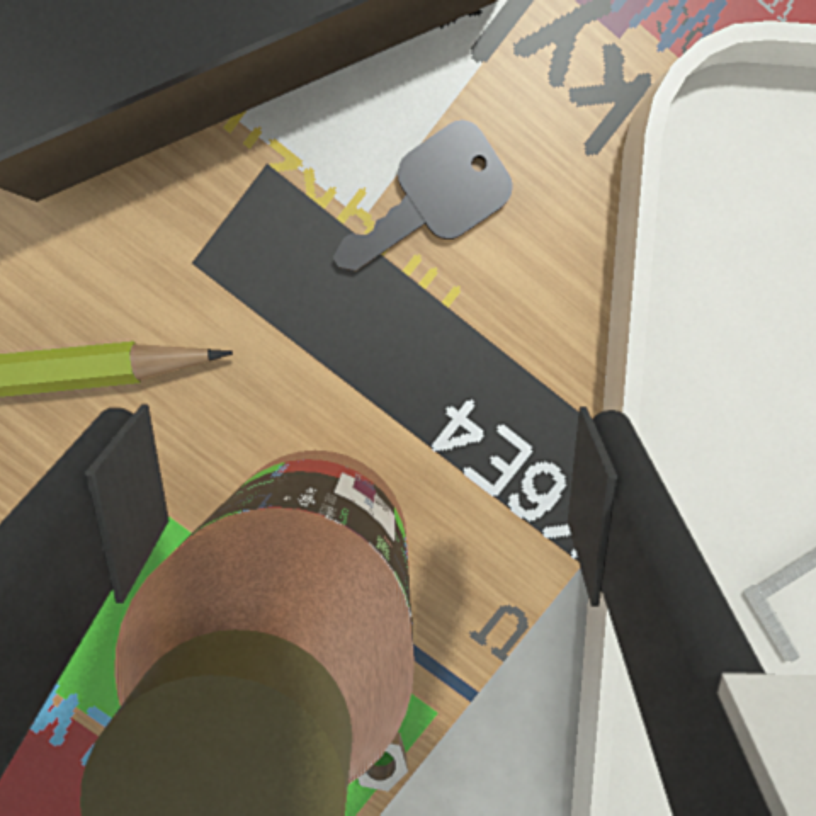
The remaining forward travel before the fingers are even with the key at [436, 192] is 3.4 inches.
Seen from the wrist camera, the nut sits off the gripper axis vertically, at 4.4 inches down.
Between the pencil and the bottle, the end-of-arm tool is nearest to the bottle.
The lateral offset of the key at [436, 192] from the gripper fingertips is 0.4 inches to the right.
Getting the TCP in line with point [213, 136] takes 1.7 inches to the left and 1.6 inches up.
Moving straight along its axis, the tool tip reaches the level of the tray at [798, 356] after 3.0 inches.
